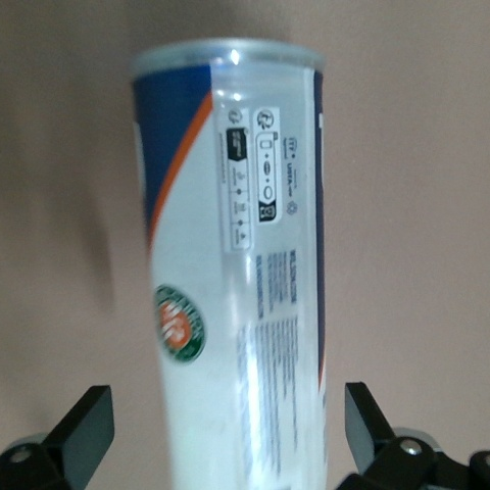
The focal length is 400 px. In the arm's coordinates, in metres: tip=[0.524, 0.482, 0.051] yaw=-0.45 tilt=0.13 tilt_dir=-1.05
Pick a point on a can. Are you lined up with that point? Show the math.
Can: at (229, 119)
Where the gripper would land: (229, 390)
Offset right in the picture ≈ 0.002 m
Offset up in the picture ≈ 0.104 m
Picture right, in the arm's axes = (cos(yaw), sin(yaw)) = (cos(-0.45), sin(-0.45)) = (0.900, -0.435)
Picture up, in the arm's axes = (-sin(yaw), cos(yaw)) = (0.435, 0.900)
Move = offset right × picture right + offset up × picture up = 0.002 × (0.900, -0.435) + 0.104 × (0.435, 0.900) = (0.047, 0.093) m
Target = tip + move = (0.524, 0.482) + (0.047, 0.093) = (0.571, 0.575) m
Distance to move = √(0.047² + 0.093²) = 0.104 m
Lined up (within 0.02 m)? 0.104 ≥ 0.02, so no
